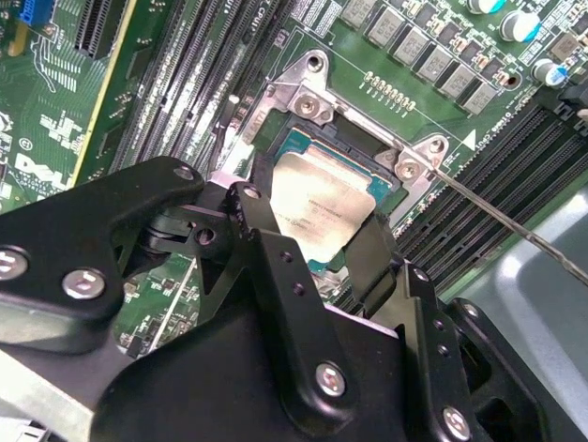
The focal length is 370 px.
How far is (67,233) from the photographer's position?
6.8 cm

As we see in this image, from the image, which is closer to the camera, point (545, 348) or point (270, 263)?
point (270, 263)

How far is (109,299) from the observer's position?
6.1 cm

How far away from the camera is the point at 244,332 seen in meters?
0.071

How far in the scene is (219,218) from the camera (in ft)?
0.348

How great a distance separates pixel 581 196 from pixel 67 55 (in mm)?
208

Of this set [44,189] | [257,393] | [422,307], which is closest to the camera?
[257,393]

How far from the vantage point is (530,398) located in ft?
0.288

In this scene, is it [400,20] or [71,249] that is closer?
[71,249]

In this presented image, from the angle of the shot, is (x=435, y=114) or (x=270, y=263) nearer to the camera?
(x=270, y=263)

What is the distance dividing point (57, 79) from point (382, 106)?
120mm

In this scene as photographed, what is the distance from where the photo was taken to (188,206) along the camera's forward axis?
0.103 meters

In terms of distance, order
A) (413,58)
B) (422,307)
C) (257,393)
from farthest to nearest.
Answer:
(413,58) → (422,307) → (257,393)

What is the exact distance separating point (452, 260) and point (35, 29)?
189 mm

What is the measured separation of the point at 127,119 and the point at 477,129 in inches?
5.19

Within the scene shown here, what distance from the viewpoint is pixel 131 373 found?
0.057 m

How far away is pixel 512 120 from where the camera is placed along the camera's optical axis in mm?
138

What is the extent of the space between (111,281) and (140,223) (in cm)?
2.6

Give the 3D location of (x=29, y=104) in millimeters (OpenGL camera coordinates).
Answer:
(-102, 45, -140)

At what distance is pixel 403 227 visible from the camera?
0.164 meters

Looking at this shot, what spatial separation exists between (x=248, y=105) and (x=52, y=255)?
0.093 metres

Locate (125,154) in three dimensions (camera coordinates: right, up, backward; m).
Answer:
(-0.068, 0.027, -0.147)

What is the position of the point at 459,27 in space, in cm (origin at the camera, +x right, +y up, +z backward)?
(5.5, 6.4, -12.1)
